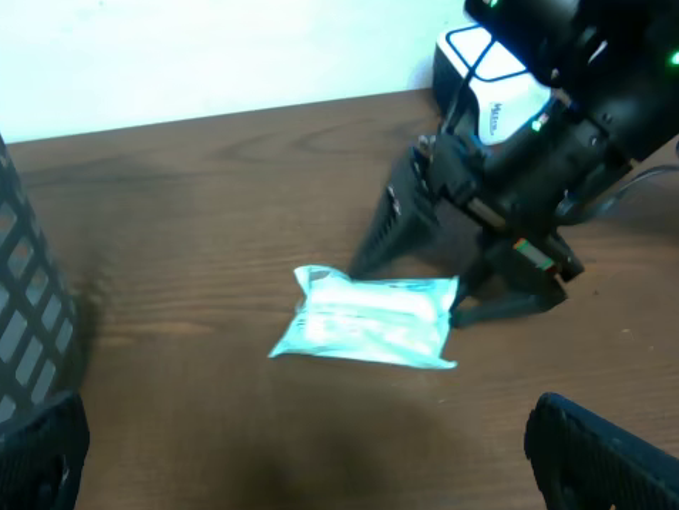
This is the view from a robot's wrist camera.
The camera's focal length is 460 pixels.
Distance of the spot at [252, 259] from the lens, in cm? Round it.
39 cm
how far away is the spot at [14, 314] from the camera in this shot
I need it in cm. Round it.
23 cm
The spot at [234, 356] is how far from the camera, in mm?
325 mm
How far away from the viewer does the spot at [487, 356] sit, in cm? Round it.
32 cm
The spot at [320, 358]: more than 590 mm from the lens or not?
no
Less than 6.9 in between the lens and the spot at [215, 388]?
no
